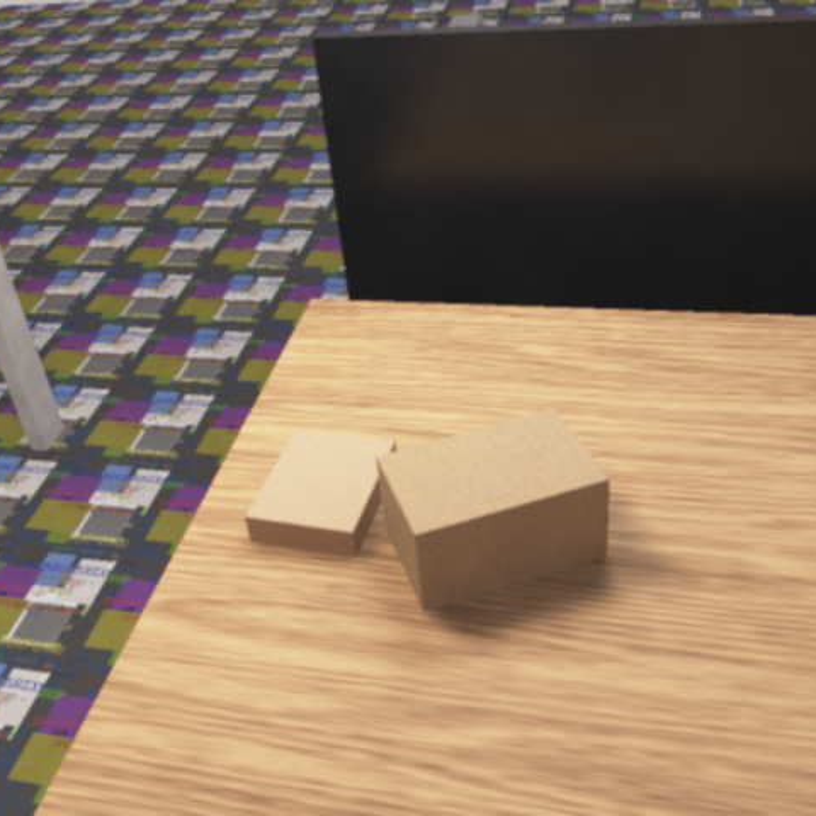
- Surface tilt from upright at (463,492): 90°
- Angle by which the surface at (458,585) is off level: 90°
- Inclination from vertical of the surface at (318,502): 90°
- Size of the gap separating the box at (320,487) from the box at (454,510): 14 millimeters
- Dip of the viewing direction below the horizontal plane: 37°
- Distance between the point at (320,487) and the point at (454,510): 153 millimeters
